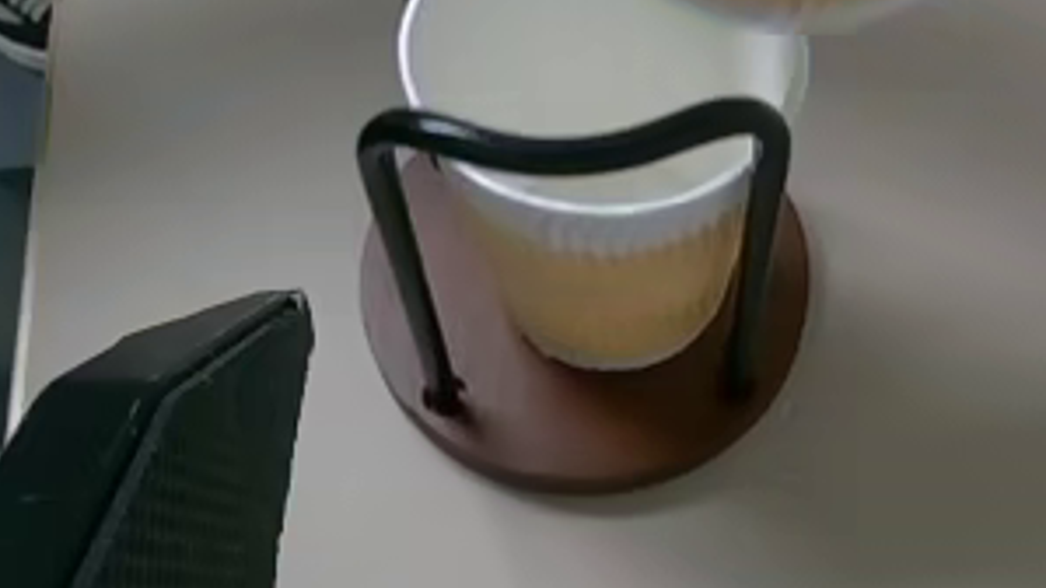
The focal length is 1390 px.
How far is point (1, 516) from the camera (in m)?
0.070
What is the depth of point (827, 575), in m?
0.285
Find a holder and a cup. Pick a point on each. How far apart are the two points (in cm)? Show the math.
Holder: at (536, 425), depth ≈ 29.2 cm
Cup: at (536, 26), depth ≈ 26.9 cm
Gap in the image plane ≈ 8.2 cm
Depth gap = 29.2 − 26.9 = 2.3 cm
Straight-line distance = √(gap in the image plane² + depth gap²) = √(8.2² + 2.3²) = 8.5 cm
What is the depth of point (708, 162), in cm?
23.9
